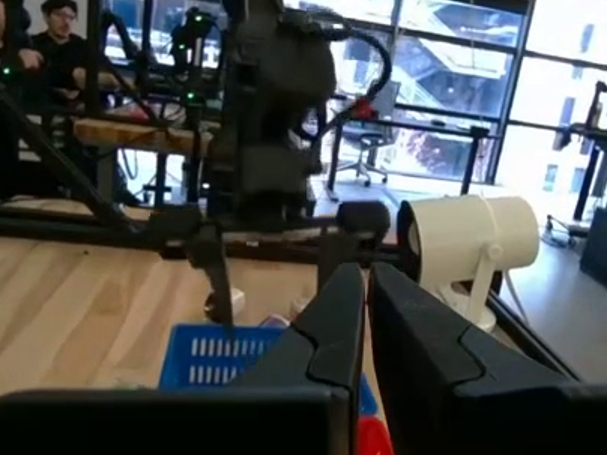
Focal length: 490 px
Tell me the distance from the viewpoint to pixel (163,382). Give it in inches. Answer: The depth is 14.2 inches.
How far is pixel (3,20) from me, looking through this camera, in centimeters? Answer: Depth: 166.0 centimeters.
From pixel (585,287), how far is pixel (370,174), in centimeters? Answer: Straight line: 196.7 centimeters.
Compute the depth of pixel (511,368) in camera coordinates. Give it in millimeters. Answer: Roughly 62 millimeters from the viewpoint.
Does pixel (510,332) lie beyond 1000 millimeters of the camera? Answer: no
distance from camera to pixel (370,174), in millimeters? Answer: Approximately 4351 millimeters.
